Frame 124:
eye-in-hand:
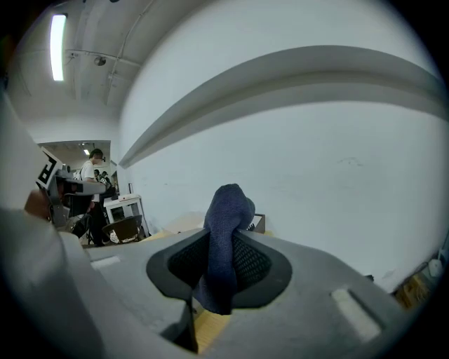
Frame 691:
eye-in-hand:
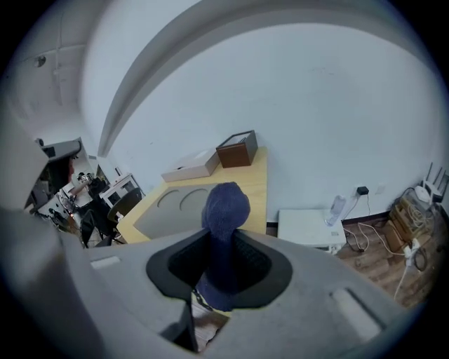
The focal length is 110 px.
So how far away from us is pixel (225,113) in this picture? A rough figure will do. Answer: around 50 cm
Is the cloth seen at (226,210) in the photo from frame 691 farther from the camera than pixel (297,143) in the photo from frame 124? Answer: no
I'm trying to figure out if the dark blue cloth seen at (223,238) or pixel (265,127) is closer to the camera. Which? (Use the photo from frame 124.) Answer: the dark blue cloth seen at (223,238)
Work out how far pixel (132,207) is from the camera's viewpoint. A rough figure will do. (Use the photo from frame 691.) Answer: around 97 cm
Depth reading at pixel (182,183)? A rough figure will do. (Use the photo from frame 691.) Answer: around 49 cm
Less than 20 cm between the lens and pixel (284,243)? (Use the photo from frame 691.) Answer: yes
